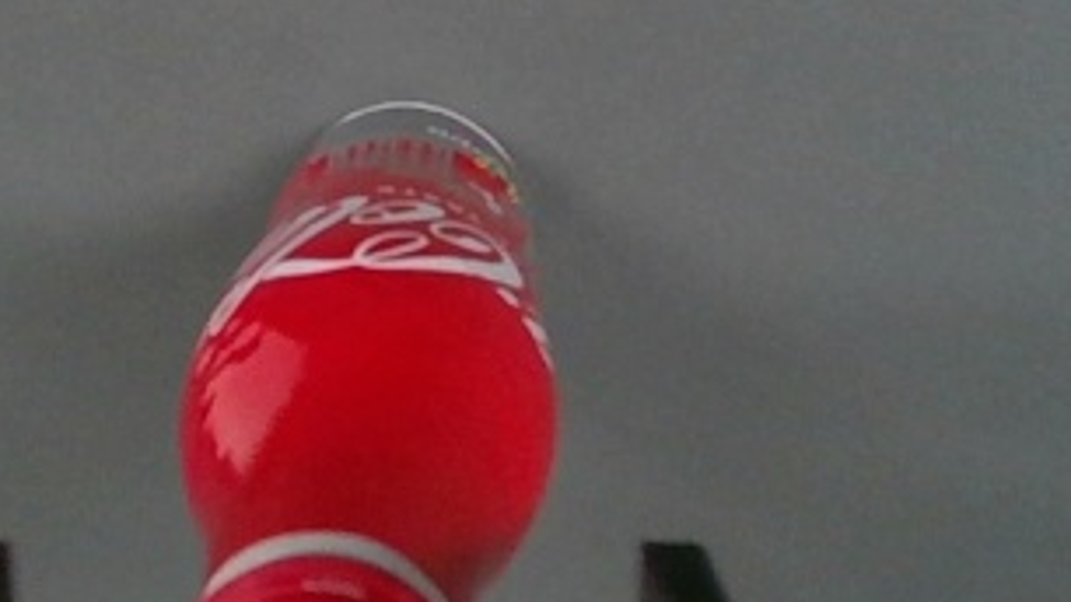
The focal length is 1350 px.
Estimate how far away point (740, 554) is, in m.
0.301
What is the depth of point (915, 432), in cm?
29.5
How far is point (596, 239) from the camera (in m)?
0.288
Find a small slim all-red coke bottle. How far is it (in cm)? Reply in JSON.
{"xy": [372, 390], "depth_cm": 16.3}
